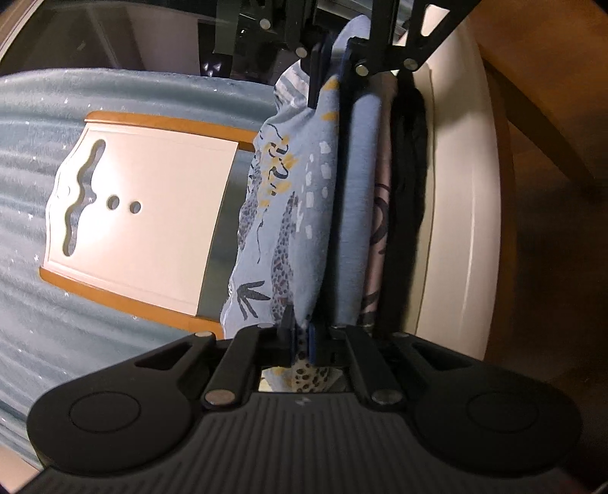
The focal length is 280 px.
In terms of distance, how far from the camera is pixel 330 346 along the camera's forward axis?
3.94 inches

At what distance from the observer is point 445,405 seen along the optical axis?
0.179 ft

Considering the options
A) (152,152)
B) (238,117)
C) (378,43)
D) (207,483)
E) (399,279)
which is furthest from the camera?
(238,117)

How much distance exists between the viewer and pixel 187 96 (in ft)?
2.28

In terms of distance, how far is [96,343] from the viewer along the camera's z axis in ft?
1.90

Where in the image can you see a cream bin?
(455,190)

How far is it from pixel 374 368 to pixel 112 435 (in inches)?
2.72

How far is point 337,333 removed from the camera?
0.10m

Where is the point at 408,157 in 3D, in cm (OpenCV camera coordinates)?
(5.4, -5.0, 13.8)

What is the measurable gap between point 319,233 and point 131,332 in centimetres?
70.5

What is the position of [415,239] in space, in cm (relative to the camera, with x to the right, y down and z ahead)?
(5.5, -0.7, 13.7)

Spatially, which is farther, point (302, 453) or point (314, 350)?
point (314, 350)

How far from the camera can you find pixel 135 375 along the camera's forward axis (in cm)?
6.3

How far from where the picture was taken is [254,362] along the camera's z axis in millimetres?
82

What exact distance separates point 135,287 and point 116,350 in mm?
332

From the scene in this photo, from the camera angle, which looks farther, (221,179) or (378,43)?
(221,179)

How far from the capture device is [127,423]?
4.5 cm

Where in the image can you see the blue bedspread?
(38, 152)

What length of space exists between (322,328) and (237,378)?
0.156 ft
